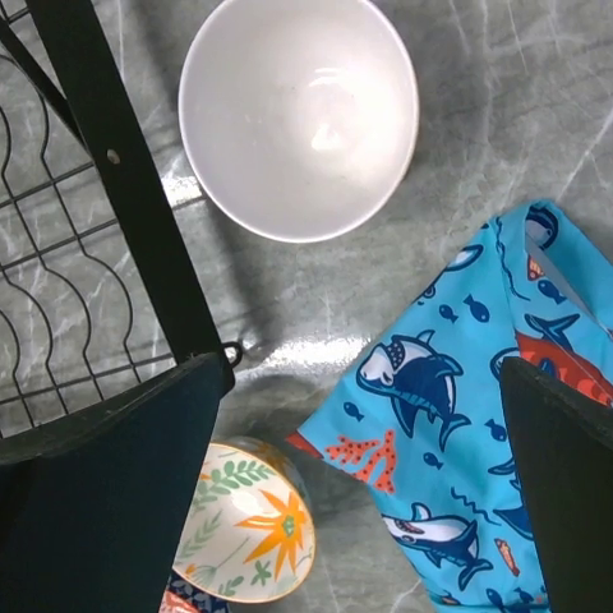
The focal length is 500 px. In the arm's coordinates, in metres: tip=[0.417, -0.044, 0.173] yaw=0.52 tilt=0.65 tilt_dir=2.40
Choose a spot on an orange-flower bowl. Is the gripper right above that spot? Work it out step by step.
Orange-flower bowl: pixel (247, 548)
Where the gripper would land: (431, 268)
Error right in the picture: about -0.123 m
Error up in the picture: about -0.203 m
Picture right, in the arm's axes = (cos(yaw), sin(yaw)) = (cos(0.52), sin(0.52)) = (0.868, 0.497)
Picture up, in the arm's axes = (-sin(yaw), cos(yaw)) = (-0.497, 0.868)
Move = error right * picture right + error up * picture up = -0.123 * (0.868, 0.497) + (-0.203) * (-0.497, 0.868) = (-0.006, -0.237) m
Target = tip + move = (0.417, -0.044) + (-0.006, -0.237) = (0.411, -0.281) m
Distance to move = sqrt((-0.006)^2 + (-0.237)^2) = 0.237 m
Lined up (within 0.02 m)? 0.237 >= 0.02, so no
